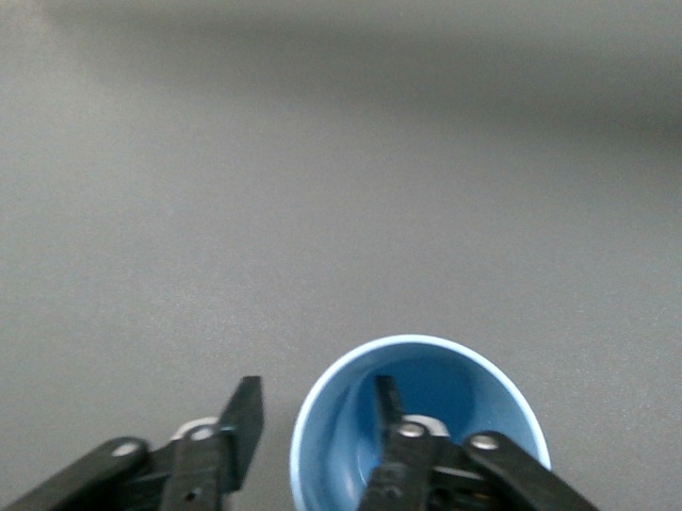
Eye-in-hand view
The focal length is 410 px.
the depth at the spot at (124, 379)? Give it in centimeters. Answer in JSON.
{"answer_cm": 25.1}
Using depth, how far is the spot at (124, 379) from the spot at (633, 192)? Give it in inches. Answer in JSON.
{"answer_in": 14.0}
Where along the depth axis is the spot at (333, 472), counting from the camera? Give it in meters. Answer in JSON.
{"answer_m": 0.177}
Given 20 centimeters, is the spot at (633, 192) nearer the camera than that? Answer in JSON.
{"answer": false}
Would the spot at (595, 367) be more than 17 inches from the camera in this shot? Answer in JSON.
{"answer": false}
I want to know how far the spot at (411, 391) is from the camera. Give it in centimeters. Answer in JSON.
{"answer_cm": 19.1}
